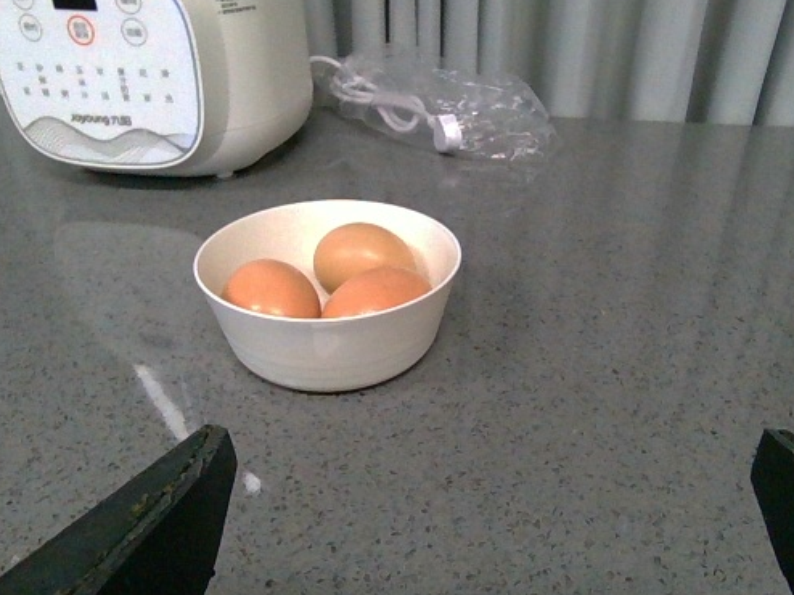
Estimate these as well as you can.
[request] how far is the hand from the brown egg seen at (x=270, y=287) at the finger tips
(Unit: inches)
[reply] About 7.5 inches.
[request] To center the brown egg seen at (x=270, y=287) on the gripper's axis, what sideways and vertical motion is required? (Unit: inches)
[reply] Left: 3.0 inches, down: 2.4 inches.
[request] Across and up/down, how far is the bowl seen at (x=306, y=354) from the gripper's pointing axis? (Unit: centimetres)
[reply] Left: 5.8 centimetres, down: 7.6 centimetres.
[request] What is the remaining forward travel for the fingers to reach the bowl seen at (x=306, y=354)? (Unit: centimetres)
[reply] About 13.4 centimetres.
